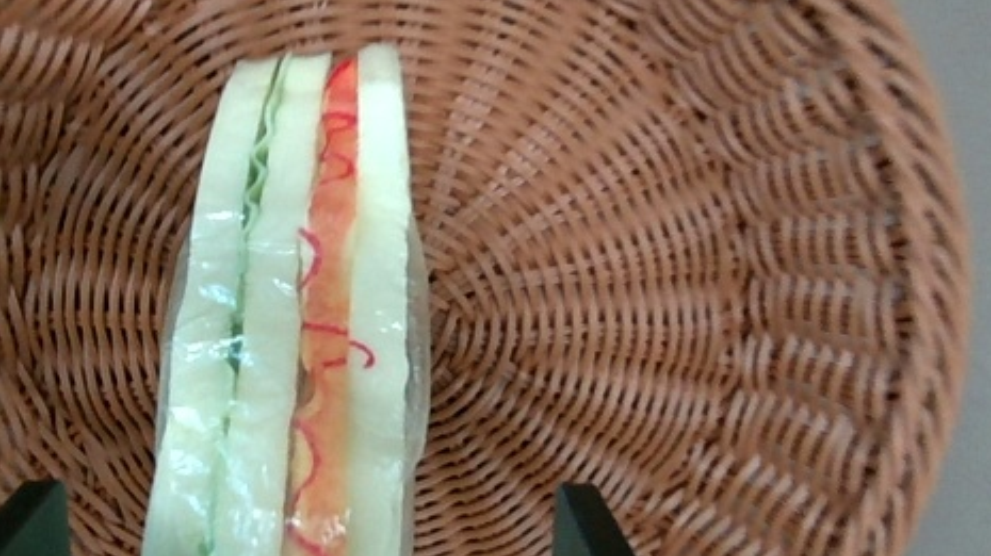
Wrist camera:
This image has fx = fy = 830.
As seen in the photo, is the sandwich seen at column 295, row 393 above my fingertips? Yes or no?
yes
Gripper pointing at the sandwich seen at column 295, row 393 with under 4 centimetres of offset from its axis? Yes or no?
yes
